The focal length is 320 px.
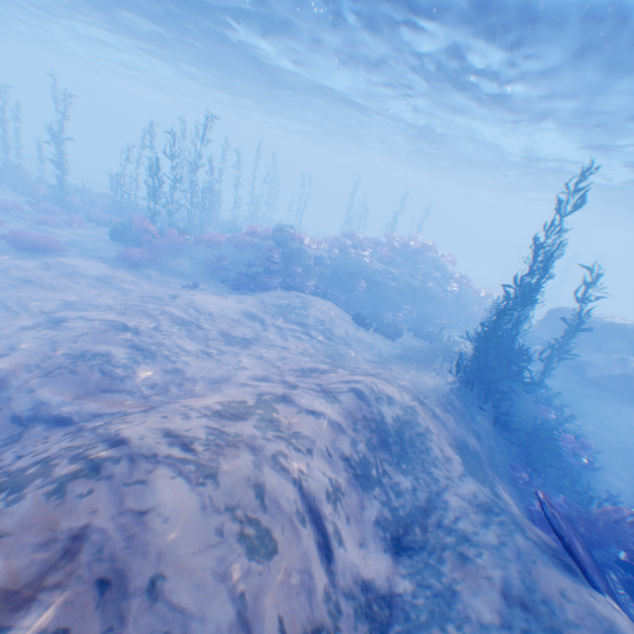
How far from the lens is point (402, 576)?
4.72m

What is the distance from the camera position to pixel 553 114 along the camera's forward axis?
1647cm

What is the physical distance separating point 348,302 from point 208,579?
57.0 feet

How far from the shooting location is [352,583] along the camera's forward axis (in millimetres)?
4152

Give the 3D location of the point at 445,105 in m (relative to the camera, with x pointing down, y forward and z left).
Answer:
(-13.14, 19.69, -7.97)

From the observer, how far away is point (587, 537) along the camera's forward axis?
6832 mm

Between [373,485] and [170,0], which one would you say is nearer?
[373,485]

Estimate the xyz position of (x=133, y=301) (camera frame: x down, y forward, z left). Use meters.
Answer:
(-0.55, 11.36, 6.58)

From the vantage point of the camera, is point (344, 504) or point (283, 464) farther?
point (344, 504)

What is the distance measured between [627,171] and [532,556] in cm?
2873

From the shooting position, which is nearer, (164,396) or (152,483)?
(152,483)

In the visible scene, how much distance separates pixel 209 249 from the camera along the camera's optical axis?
18.5 meters

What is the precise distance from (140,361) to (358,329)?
9625 mm

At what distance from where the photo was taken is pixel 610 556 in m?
6.36

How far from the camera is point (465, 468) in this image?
22.3ft

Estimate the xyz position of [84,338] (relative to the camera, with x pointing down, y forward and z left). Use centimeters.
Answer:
(54, 802, 587)

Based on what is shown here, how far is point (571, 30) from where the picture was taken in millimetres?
10016

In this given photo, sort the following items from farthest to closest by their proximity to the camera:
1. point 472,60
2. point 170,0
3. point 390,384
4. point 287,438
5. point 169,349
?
point 170,0, point 472,60, point 169,349, point 390,384, point 287,438

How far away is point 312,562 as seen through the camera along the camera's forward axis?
12.5ft

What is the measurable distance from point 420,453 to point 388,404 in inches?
43.8

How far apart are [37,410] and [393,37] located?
17.8 meters

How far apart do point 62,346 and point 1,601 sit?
22.1 feet

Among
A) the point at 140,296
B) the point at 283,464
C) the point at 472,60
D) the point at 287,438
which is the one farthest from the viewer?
the point at 472,60
